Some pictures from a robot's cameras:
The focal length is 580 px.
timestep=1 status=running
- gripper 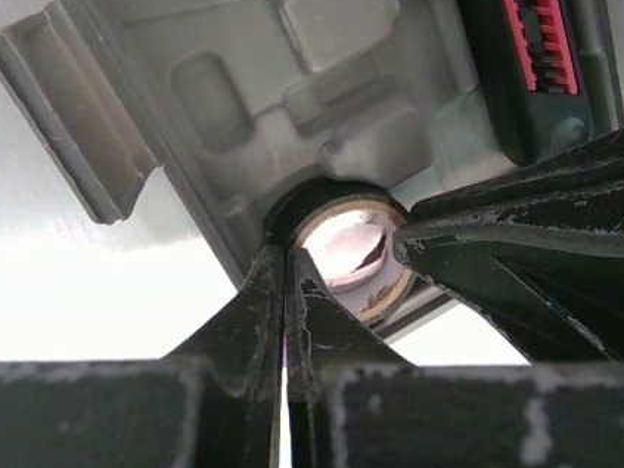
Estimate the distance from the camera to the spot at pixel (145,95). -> about 12.7 cm
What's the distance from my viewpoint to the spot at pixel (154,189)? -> about 15.2 cm
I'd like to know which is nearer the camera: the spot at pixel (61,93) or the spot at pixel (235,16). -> the spot at pixel (61,93)
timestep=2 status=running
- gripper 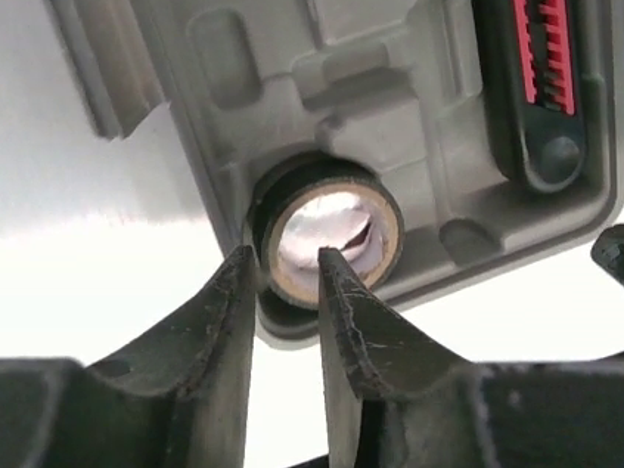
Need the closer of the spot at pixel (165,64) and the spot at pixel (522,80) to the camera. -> the spot at pixel (165,64)
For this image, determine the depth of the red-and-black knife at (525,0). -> about 15.2 cm
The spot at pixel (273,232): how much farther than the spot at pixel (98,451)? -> about 12.1 cm
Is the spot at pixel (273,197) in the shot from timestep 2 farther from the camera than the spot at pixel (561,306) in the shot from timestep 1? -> yes
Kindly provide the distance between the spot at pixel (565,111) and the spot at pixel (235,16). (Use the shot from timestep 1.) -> about 9.4 cm
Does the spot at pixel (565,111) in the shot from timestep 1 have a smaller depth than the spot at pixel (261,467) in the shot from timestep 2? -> yes
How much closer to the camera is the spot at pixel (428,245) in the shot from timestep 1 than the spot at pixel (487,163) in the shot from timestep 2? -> 4.2 cm
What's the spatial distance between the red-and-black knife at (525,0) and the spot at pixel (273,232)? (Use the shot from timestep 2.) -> about 9.3 cm
